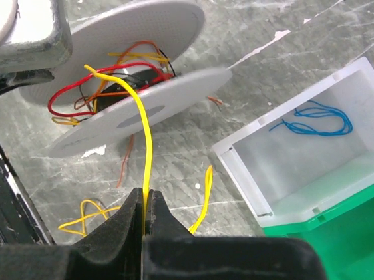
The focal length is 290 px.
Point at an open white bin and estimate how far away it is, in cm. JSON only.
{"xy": [325, 153], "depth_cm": 37.5}
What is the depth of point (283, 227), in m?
0.334
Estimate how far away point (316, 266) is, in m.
0.033
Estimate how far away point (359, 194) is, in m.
0.300
